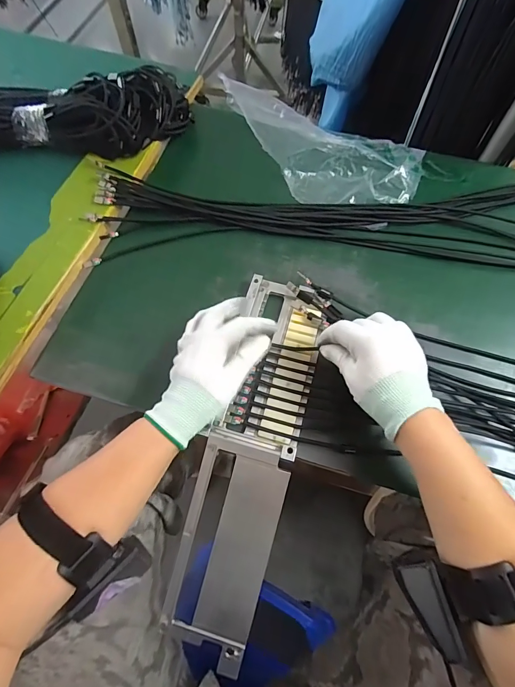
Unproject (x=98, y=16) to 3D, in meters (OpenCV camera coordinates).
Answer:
(-0.925, -1.898, 2.114)

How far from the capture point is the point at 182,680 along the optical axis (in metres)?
0.418

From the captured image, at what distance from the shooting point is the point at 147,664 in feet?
1.196

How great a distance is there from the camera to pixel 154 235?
1.602 feet

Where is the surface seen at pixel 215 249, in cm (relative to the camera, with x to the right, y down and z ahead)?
(-5.6, -12.5, 48.2)

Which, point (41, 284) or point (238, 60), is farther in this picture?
point (238, 60)

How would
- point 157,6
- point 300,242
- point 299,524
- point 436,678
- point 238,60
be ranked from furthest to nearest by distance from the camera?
point 238,60 > point 157,6 > point 299,524 > point 300,242 > point 436,678

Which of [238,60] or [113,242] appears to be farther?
[238,60]

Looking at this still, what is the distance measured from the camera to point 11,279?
43.7 centimetres

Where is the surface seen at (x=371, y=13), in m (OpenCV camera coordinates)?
(0.195, -0.562, 0.619)

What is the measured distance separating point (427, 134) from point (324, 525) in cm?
91.5

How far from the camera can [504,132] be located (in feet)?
1.704

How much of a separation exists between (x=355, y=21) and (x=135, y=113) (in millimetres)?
458

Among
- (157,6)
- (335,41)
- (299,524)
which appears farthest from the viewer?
(157,6)

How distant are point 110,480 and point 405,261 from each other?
1.398ft

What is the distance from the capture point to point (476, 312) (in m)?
0.444

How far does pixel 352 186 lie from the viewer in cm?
52.4

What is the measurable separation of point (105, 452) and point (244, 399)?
14.3cm

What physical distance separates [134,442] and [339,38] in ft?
2.646

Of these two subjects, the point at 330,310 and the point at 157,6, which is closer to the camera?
the point at 330,310

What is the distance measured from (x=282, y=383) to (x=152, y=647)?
30.4 centimetres

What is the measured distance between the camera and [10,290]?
431mm

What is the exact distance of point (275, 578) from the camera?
3.188 ft
